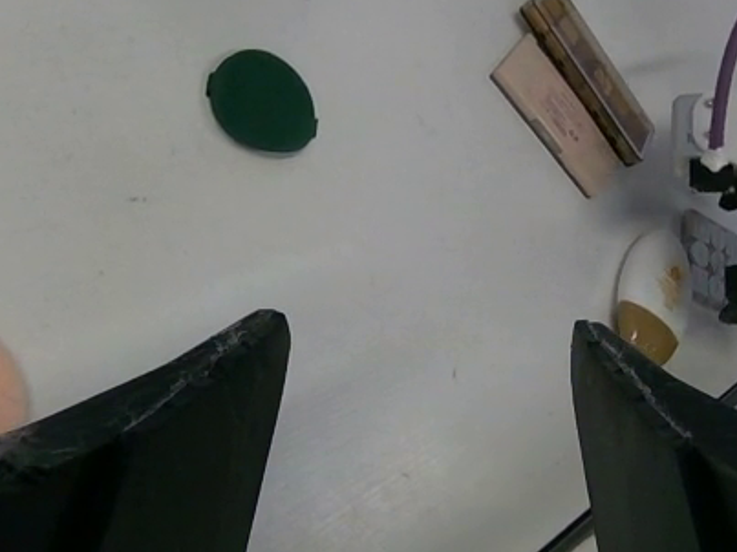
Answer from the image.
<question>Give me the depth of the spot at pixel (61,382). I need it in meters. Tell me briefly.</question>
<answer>0.286 metres from the camera.</answer>
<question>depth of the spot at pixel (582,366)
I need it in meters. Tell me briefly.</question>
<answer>Approximately 0.131 metres.</answer>
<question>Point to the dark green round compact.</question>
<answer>(264,101)</answer>
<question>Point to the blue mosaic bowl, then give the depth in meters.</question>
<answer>There isn't a blue mosaic bowl in this view.</answer>
